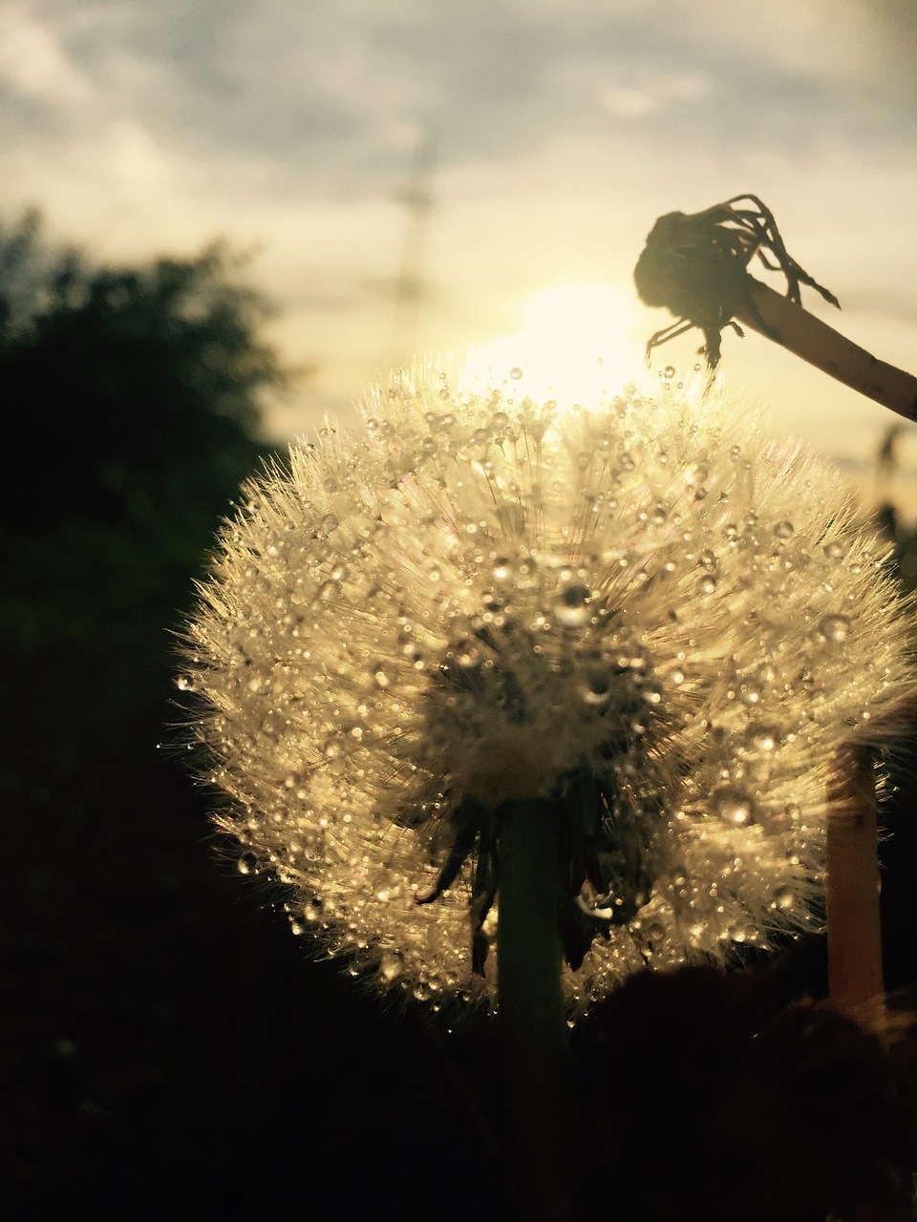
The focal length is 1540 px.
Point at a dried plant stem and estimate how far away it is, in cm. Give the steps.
Position in the image: (854, 884)
Edge pixels: (854, 747), (854, 1003)
Apparent span = 1003 - 747 = 256 px
Physical span ≈ 1.7 cm
Depth = focal length × physical span / apparent span = 1540 × 1.7 / 256 = 10.2 cm
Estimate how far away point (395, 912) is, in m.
0.114
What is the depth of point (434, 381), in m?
0.114
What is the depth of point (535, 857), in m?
0.096
